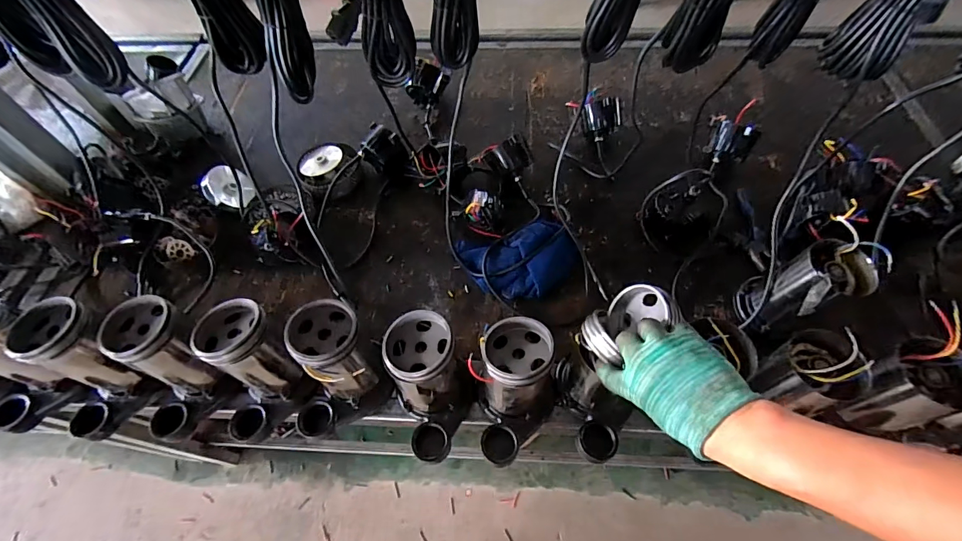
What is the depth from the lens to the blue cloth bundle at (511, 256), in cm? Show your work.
Edge pixels: (470, 278), (576, 248)
Real size across the view ≈ 20.2 cm
Size in pixels = √((576 − 470)² + (278 − 248)²) = 110 px
Focal length ≈ 420 px
Distance from the camera = focal length × real size ÷ size in pixels = 420 × 20.2 ÷ 110 = 77.1 cm
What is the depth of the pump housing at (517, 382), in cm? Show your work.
Edge pixels: (507, 317), (507, 465)
Real size across the view ≈ 20.2 cm
Size in pixels = 465 − 317 = 148 px
Distance from the camera = focal length × real size ÷ size in pixels = 420 × 20.2 ÷ 148 = 57.3 cm
